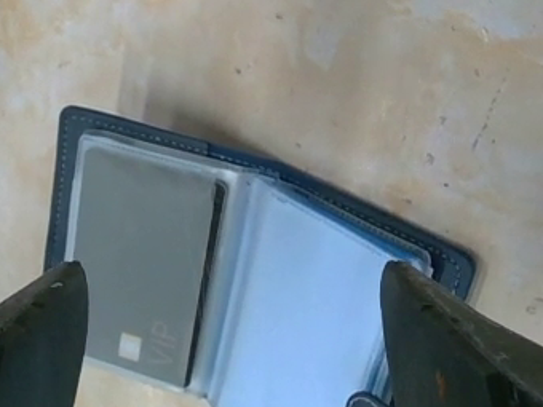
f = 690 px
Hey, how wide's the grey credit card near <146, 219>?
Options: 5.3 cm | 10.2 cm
5.3 cm
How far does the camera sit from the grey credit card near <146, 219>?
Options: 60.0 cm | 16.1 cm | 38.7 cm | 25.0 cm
25.0 cm
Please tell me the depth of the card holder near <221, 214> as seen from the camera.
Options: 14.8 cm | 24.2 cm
24.2 cm
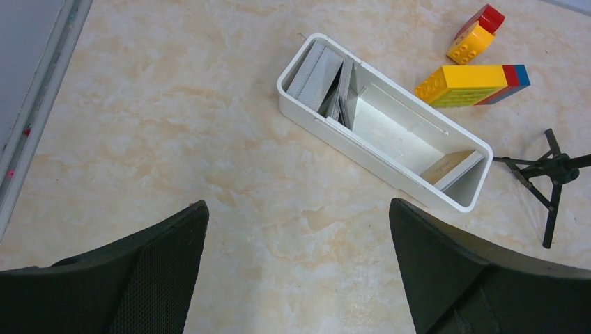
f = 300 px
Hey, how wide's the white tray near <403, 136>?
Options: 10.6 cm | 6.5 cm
10.6 cm
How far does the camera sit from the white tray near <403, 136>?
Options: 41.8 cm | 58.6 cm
41.8 cm
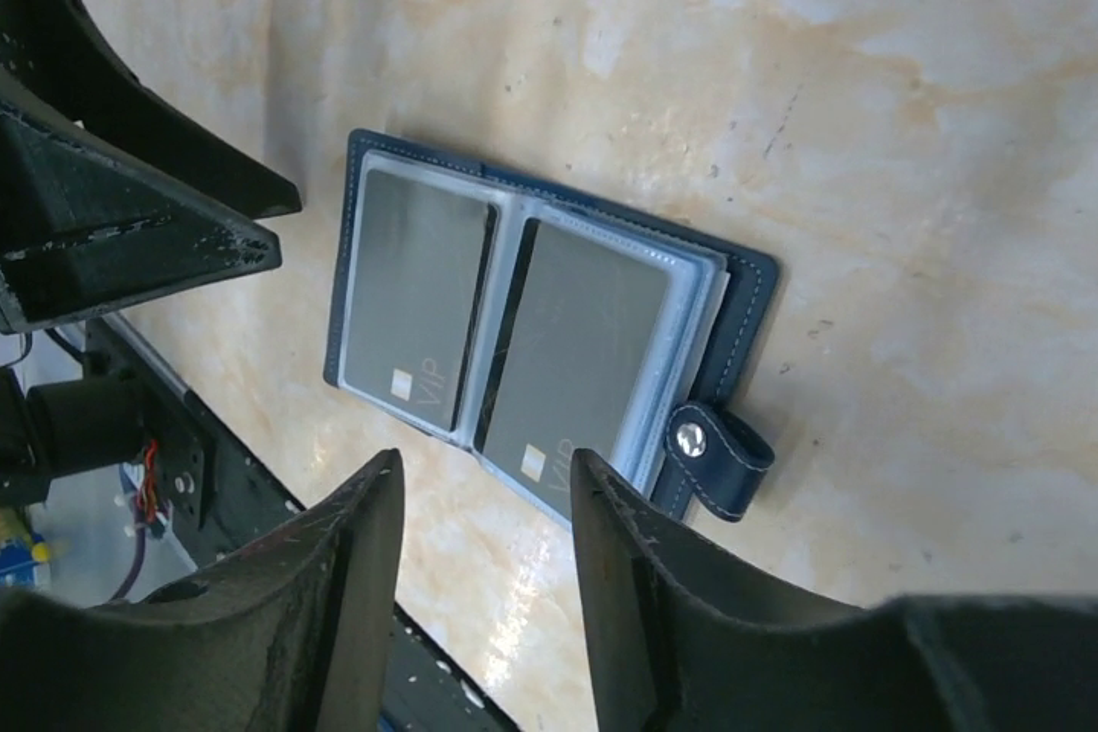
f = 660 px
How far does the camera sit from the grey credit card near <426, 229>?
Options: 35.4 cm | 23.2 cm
23.2 cm
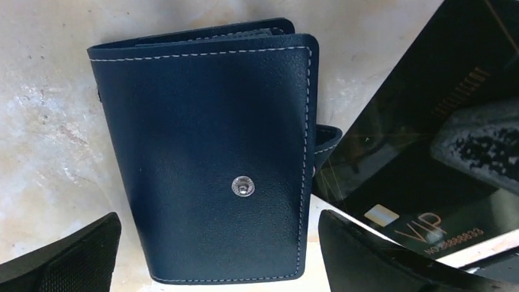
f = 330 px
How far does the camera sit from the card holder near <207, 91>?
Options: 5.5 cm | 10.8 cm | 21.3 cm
10.8 cm
